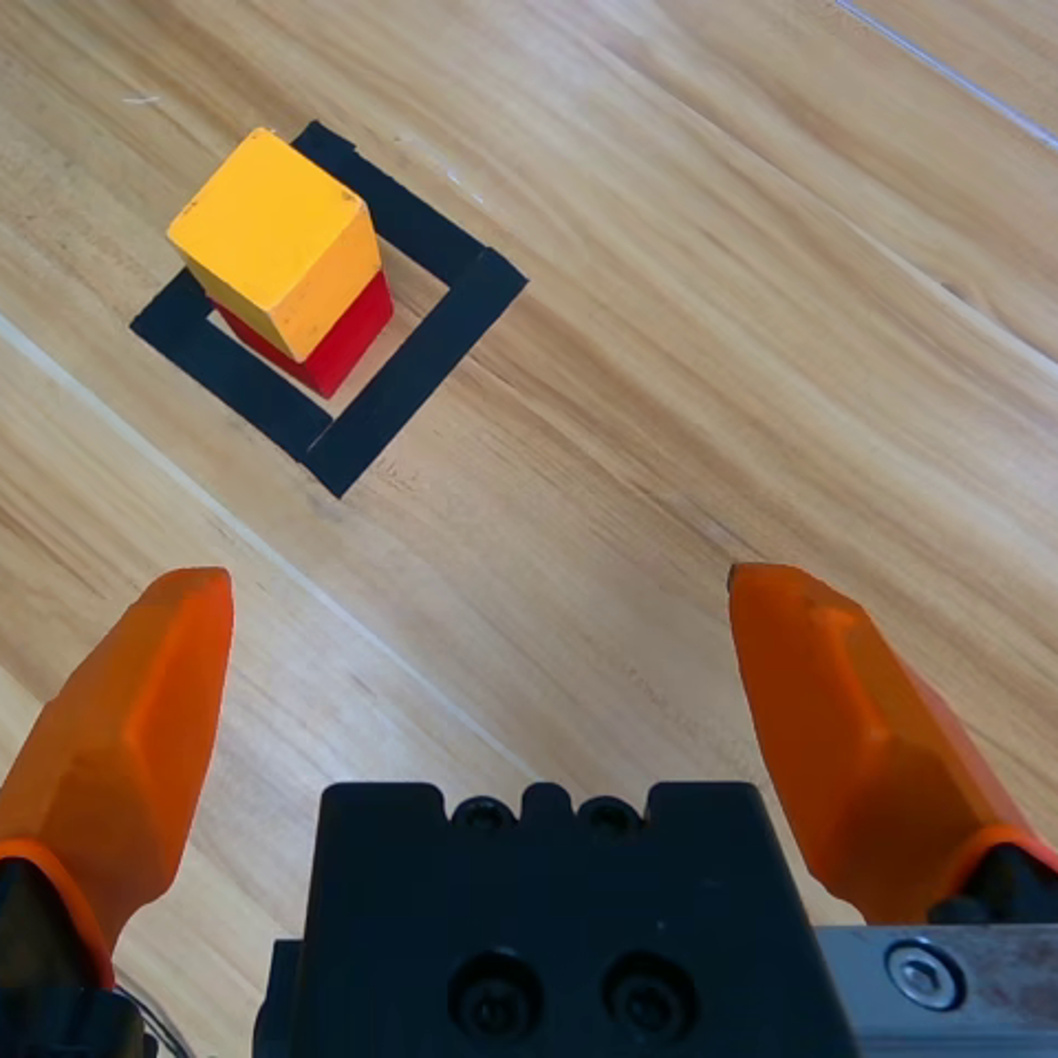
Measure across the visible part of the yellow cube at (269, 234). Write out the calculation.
Physical size ≈ 5.0 cm
Edge pixels: (207, 183), (350, 301)
Size in pixels = √((350 - 207)² + (301 - 183)²) = 185 px
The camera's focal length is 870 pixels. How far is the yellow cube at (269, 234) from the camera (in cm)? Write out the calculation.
Distance from the camera = focal length · physical size / size in pixels = 870 · 5.0 / 185 = 23.5 cm
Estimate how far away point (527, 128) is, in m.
0.31
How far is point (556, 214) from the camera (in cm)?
30.8
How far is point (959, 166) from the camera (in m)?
0.30
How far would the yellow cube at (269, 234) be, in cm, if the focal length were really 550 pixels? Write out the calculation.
Distance from the camera = focal length · physical size / size in pixels = 550 · 5.0 / 185 = 14.9 cm
